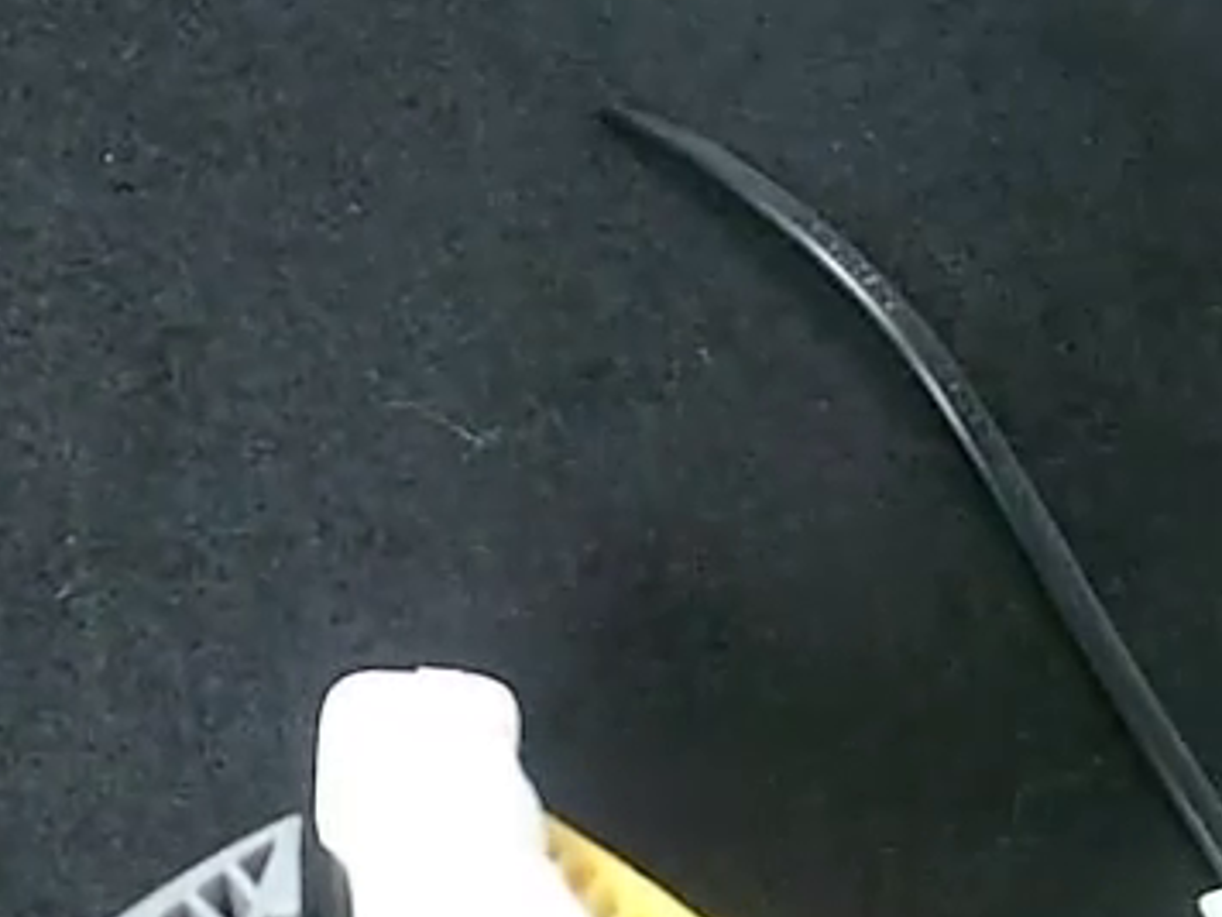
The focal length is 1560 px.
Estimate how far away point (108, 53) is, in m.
0.210
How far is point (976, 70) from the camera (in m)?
0.211
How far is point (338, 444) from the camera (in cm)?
19.7
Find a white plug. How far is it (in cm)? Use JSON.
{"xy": [423, 801], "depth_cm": 12.2}
